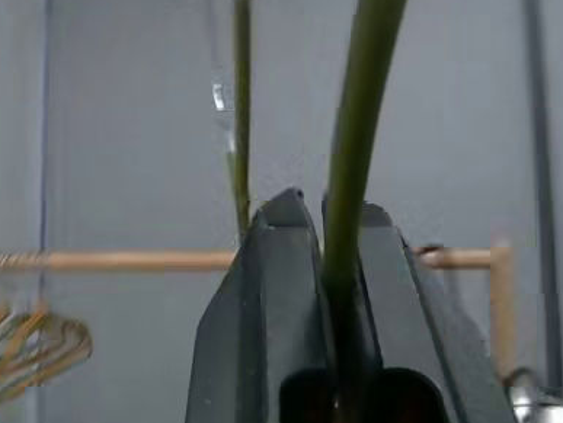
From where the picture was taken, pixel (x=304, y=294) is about 6.8 cm away.
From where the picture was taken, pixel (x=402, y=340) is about 6.5 cm away.
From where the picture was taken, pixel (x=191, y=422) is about 6.2 cm away.
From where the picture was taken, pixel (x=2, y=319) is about 78.9 cm away.
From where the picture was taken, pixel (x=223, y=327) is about 6.7 cm away.
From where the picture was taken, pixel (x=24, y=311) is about 80.4 cm away.
